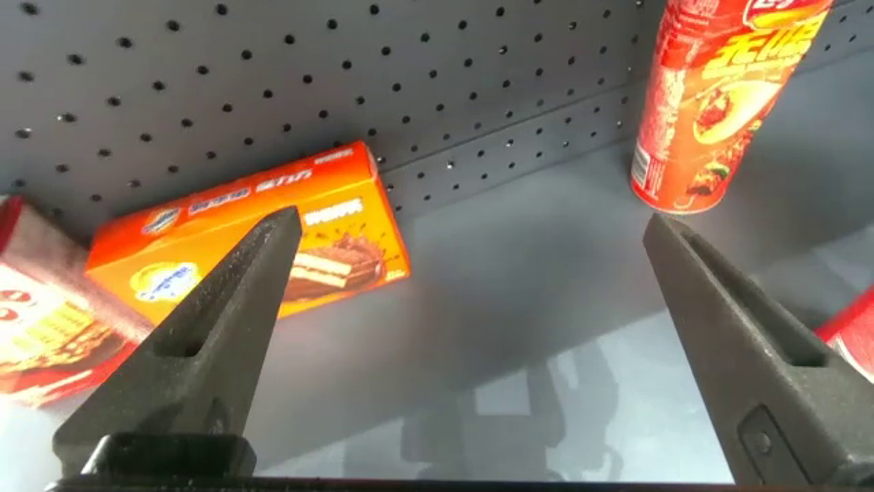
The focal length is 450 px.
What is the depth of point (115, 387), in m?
0.070
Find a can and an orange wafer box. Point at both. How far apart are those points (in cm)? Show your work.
Can: pixel (717, 94), depth ≈ 26.8 cm
Orange wafer box: pixel (325, 186), depth ≈ 26.8 cm
Offset in the image plane ≈ 24.3 cm
Depth offset = 26.8 − 26.8 = 0.0 cm
Distance = √(offset in the image plane² + depth offset²) = √(24.3² + 0.0²) = 24.3 cm
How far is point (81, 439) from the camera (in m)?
0.063
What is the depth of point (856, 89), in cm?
41.1
